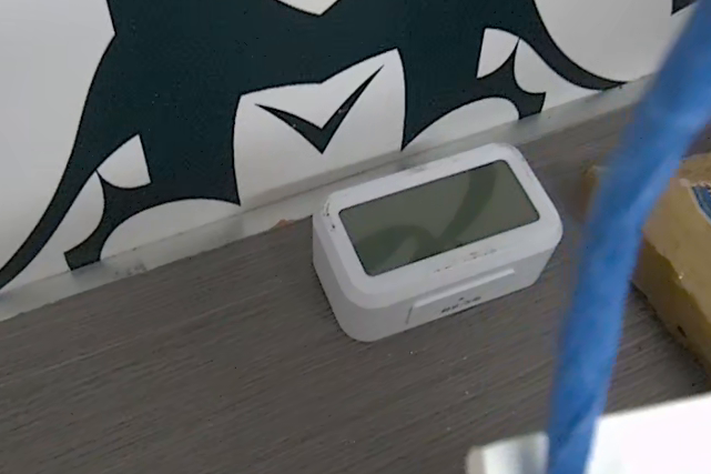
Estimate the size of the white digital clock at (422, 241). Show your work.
True size ≈ 14.3 cm
Opposite edges: (318, 278), (548, 199)
Apparent size = sqrt((548 - 318)^2 + (278 - 199)^2) = 243 px
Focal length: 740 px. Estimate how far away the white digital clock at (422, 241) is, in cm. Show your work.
Distance from the camera = focal length * true size / apparent size = 740 * 14.3 / 243 = 43.5 cm
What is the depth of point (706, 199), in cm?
41.4
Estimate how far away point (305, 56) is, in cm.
45.4
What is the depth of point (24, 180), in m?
0.436
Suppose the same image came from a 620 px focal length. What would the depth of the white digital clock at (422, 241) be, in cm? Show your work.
Distance from the camera = focal length * true size / apparent size = 620 * 14.3 / 243 = 36.5 cm
